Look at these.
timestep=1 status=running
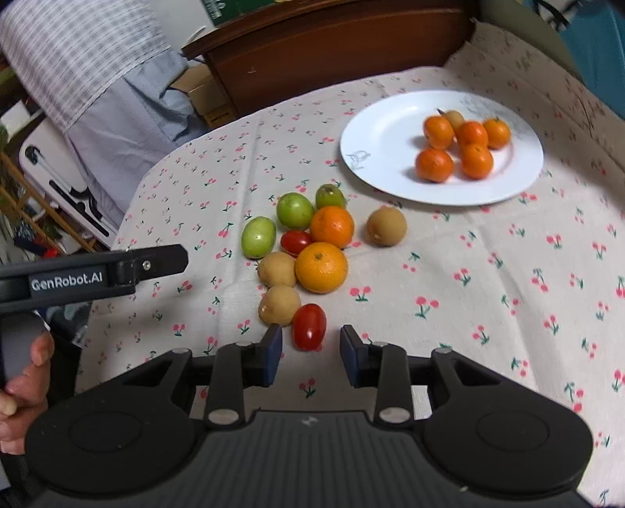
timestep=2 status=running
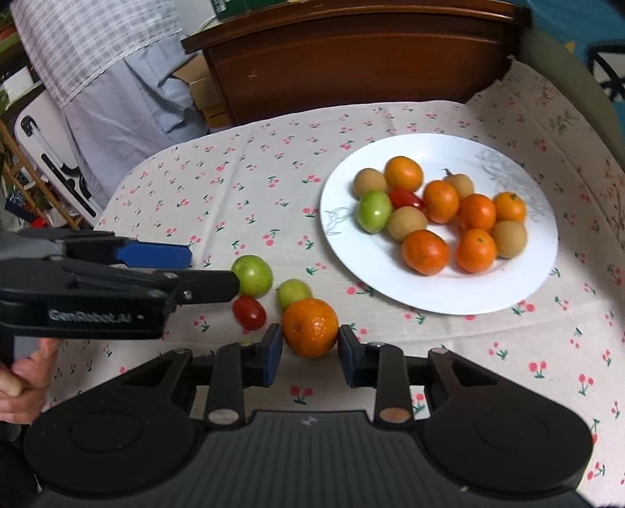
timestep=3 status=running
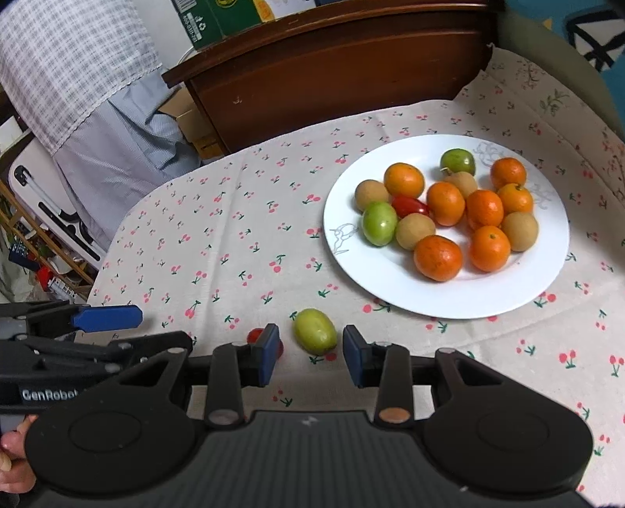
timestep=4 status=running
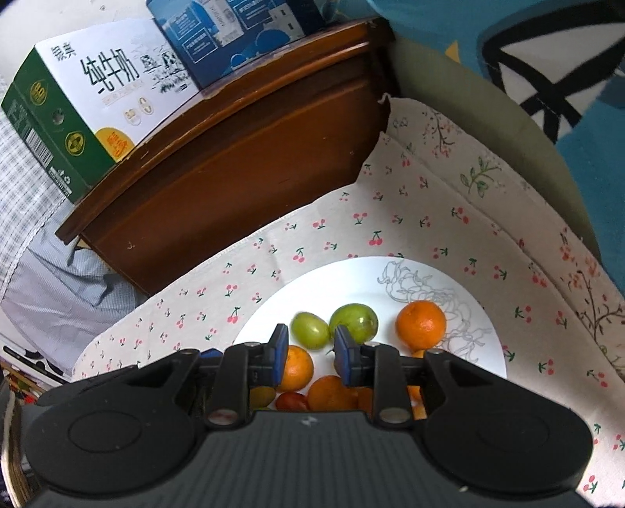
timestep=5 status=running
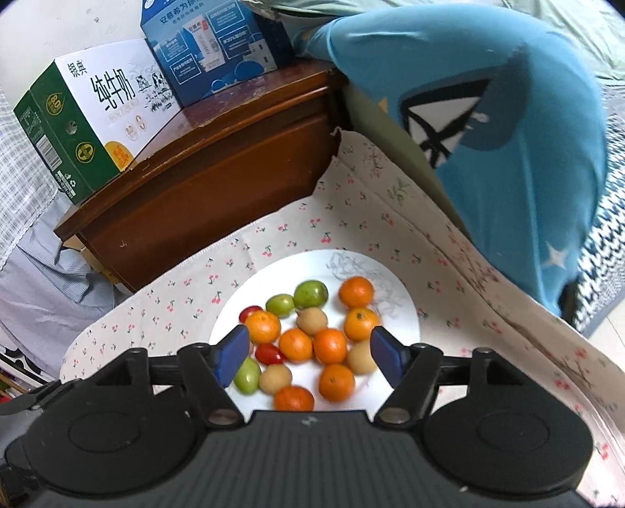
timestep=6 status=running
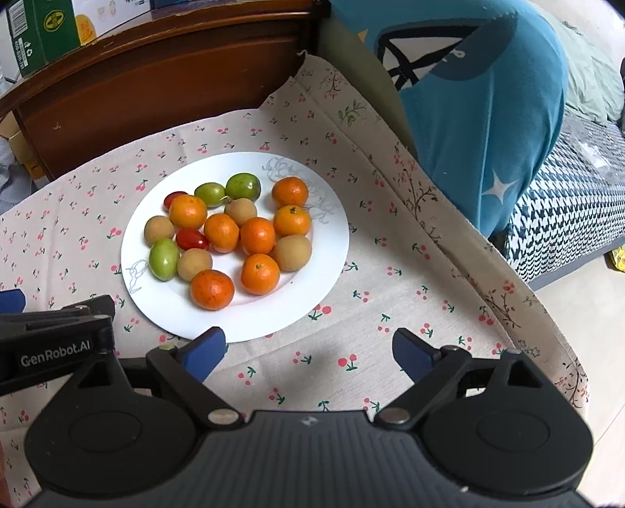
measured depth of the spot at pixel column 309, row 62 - 12 inches.
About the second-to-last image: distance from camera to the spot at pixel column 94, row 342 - 14 inches.
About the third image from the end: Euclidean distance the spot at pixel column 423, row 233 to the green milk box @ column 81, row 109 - 15 inches.
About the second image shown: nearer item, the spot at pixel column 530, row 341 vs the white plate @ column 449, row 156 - The spot at pixel column 530, row 341.
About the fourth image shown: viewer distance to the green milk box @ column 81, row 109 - 8 inches.
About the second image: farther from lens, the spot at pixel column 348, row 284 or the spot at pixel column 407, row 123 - The spot at pixel column 407, row 123.
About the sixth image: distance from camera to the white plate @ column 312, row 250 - 9 inches.
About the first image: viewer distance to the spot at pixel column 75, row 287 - 4 inches.
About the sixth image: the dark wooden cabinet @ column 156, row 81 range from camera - 11 inches.
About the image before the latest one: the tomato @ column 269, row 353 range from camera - 10 inches.
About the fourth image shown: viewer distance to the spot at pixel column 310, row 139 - 11 inches.
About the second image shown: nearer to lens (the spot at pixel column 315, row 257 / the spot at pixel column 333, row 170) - The spot at pixel column 315, row 257.
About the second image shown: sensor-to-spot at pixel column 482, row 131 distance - 11 inches.
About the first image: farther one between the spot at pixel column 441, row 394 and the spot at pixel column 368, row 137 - The spot at pixel column 368, row 137.
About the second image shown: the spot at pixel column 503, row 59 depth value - 10 inches.
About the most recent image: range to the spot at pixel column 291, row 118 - 13 inches.
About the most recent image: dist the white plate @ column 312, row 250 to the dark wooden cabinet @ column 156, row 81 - 12 inches.
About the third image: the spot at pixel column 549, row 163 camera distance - 8 inches.
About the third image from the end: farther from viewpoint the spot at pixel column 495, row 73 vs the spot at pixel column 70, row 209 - The spot at pixel column 70, row 209.
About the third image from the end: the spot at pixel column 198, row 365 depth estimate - 3 inches.
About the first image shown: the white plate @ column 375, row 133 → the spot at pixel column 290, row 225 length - 6 inches.
